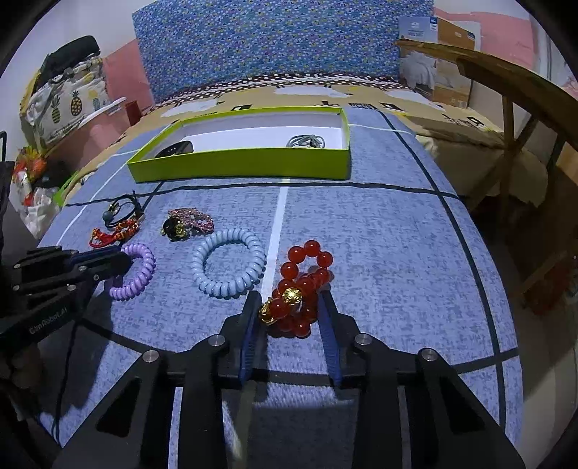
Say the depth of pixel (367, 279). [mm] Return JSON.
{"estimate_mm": 133}
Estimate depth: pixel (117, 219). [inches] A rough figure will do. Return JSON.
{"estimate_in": 8}
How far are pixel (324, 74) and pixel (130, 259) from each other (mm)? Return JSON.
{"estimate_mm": 1425}
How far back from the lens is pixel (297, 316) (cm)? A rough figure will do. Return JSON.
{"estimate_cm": 11}
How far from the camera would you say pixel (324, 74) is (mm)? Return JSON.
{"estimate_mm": 1063}
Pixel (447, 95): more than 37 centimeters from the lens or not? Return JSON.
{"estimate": true}
